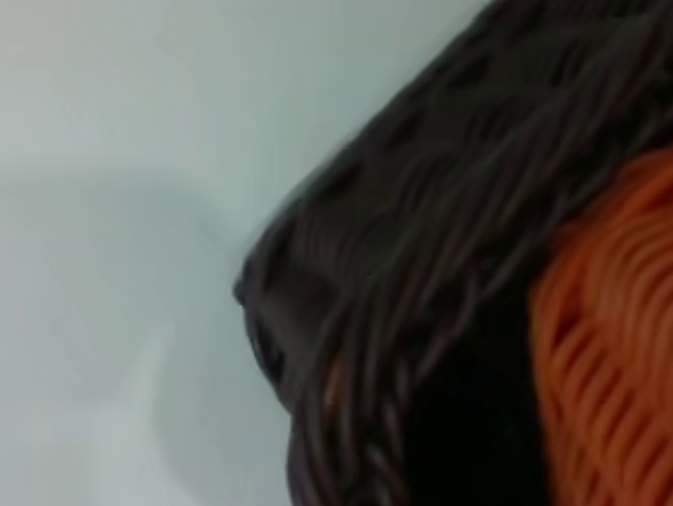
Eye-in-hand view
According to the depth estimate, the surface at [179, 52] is 25.6 centimetres from the camera.
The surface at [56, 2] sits 24.2 centimetres from the camera.
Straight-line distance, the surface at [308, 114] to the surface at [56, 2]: 5.8 centimetres.
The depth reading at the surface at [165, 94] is 25.7 centimetres.
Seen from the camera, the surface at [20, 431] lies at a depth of 26.1 centimetres.
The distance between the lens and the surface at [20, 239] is 25.2 centimetres.
